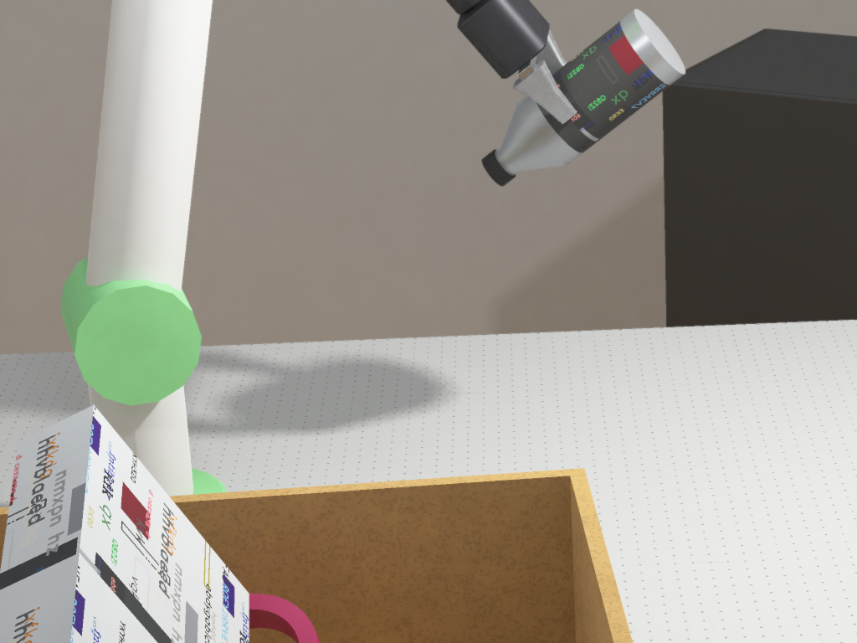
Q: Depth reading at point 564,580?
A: ~5.4 ft
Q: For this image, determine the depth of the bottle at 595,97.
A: ~6.2 ft
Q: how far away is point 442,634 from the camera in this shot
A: ~5.5 ft
